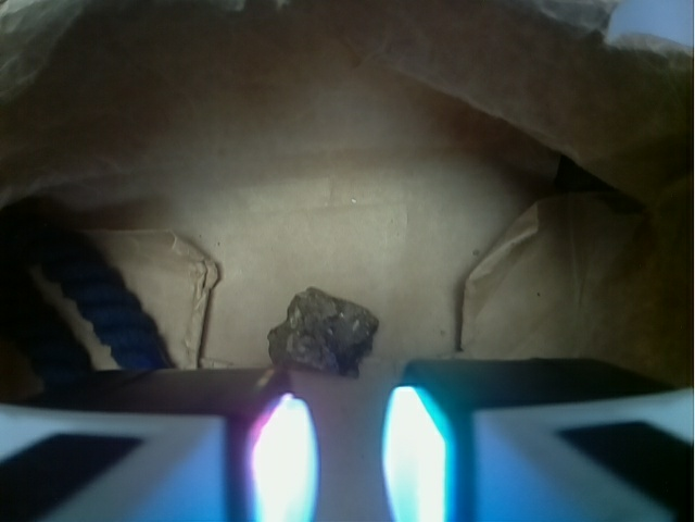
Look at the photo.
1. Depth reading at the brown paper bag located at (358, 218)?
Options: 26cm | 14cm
14cm
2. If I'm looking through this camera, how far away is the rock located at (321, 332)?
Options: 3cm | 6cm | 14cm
14cm
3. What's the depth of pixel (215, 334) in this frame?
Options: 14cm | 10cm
14cm
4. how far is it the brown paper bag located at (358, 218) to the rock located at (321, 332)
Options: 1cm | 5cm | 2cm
5cm
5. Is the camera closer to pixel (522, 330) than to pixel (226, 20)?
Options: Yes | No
No
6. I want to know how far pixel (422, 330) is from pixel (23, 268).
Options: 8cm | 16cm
16cm
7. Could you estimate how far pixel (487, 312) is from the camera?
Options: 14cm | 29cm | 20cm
14cm
